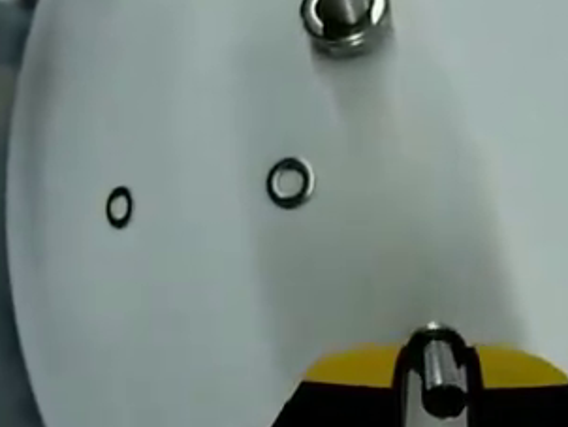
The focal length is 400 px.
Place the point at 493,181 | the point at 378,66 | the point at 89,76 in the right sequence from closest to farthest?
1. the point at 493,181
2. the point at 378,66
3. the point at 89,76

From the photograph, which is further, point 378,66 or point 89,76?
point 89,76

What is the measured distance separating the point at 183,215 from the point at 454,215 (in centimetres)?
10.8

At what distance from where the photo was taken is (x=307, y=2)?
0.475ft

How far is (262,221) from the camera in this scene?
0.503 feet

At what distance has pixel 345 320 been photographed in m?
0.137

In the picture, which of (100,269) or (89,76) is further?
(89,76)

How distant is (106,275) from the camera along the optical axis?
0.178 m

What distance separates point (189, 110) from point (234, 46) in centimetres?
3.5

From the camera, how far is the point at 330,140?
0.149 metres

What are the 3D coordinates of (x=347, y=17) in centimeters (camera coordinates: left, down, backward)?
(-2.0, -7.1, -13.2)

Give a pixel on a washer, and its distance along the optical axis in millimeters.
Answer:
(347, 27), 136 millimeters

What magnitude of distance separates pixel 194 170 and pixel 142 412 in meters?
0.114

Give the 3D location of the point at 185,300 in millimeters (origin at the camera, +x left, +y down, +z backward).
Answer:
(43, 35, -161)

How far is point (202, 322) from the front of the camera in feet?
0.514

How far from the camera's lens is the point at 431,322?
12.7cm

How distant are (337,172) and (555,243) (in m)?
0.084

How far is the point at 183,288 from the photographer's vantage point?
161mm
